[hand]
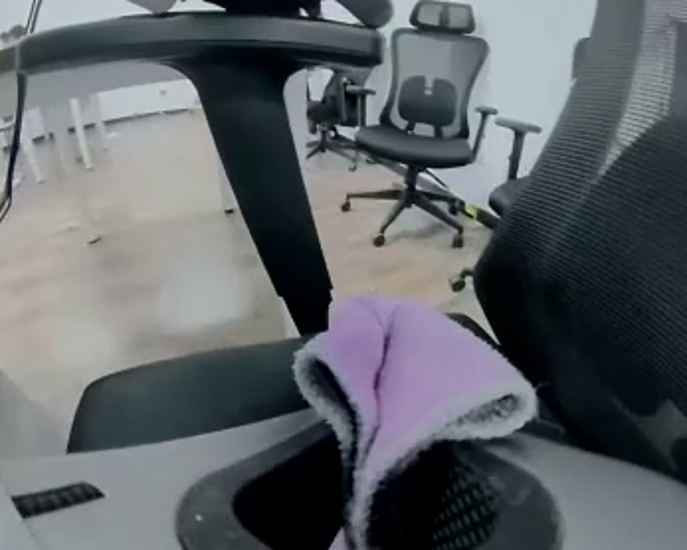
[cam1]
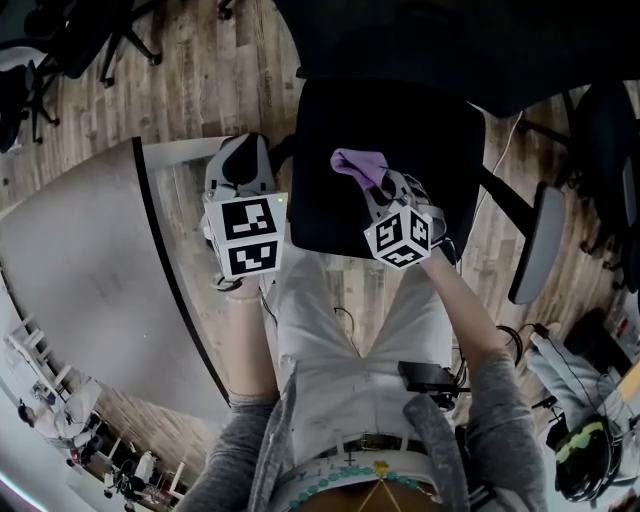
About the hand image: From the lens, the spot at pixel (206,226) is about 1404 mm away.
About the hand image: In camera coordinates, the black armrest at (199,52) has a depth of 142 mm.
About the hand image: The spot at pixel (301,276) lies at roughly 279 mm from the camera.
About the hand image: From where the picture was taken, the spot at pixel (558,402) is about 248 mm away.
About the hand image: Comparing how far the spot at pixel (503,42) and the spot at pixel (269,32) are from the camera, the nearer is the spot at pixel (269,32).
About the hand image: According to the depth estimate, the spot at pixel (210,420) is 220 mm from the camera.
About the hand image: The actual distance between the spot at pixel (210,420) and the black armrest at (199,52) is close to 252 mm.
